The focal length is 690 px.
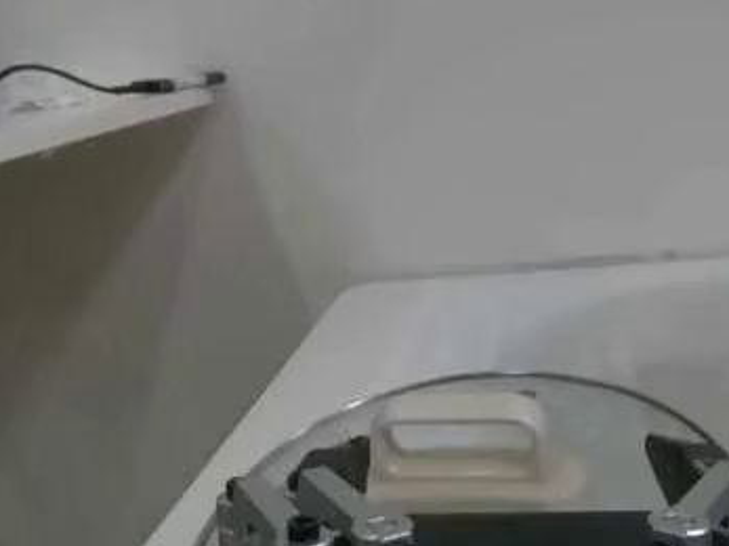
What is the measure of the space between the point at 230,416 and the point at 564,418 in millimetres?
485

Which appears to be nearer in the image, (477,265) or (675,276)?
(675,276)

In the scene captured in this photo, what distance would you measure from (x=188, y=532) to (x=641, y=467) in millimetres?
248

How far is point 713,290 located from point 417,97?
0.31 m

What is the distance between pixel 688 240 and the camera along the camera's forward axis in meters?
0.61

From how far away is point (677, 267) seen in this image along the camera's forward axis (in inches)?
23.45

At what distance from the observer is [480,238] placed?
665 mm

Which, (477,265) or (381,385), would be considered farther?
(477,265)

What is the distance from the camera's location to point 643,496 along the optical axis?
33.0 cm

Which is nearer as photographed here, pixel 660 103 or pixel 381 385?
pixel 381 385

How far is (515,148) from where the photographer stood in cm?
62.8

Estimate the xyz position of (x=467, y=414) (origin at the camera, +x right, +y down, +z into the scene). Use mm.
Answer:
(49, 66, 319)

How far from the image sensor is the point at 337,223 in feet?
2.30

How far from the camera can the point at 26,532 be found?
943mm

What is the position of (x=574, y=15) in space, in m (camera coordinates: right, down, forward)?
(0.181, -0.222, 0.576)

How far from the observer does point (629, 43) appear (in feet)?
1.87

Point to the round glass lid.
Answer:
(616, 437)

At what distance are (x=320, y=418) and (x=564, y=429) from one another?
16.6 cm
